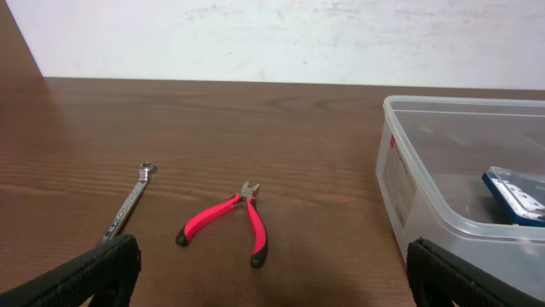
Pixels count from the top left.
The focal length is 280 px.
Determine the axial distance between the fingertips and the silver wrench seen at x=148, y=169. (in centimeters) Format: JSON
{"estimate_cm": 22.9}
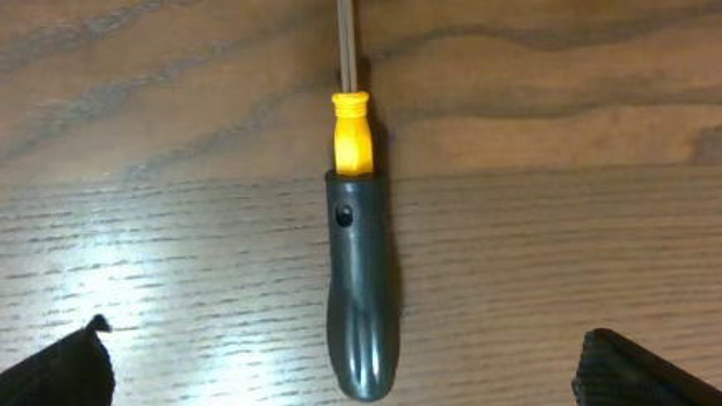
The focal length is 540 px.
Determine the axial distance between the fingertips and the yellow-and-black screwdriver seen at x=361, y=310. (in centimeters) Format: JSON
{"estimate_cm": 6.0}
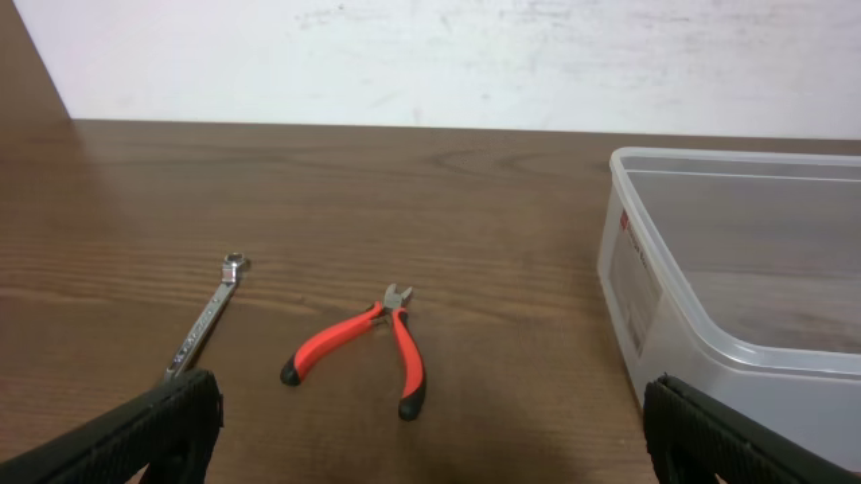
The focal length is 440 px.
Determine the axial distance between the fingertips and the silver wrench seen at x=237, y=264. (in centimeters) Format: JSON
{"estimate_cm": 23.1}
